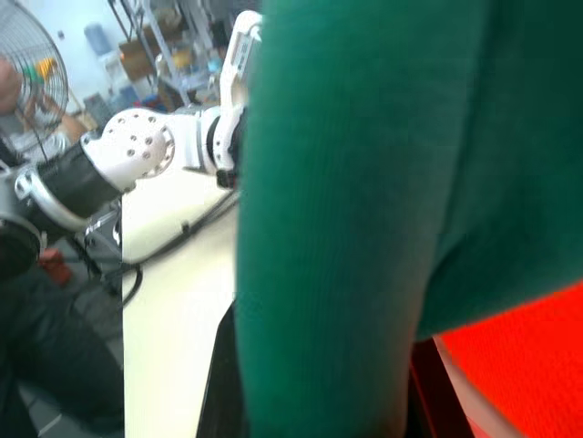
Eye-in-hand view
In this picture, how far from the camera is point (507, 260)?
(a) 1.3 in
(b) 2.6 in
(b) 2.6 in
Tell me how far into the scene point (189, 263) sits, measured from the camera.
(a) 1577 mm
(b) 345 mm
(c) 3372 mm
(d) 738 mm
(b) 345 mm
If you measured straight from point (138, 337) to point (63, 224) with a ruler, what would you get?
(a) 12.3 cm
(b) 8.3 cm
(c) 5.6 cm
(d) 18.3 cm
(a) 12.3 cm
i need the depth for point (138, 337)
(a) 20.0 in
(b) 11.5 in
(b) 11.5 in
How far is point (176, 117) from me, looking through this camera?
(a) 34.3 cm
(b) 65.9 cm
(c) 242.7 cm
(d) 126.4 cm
(a) 34.3 cm
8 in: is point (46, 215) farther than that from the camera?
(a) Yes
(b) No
(a) Yes
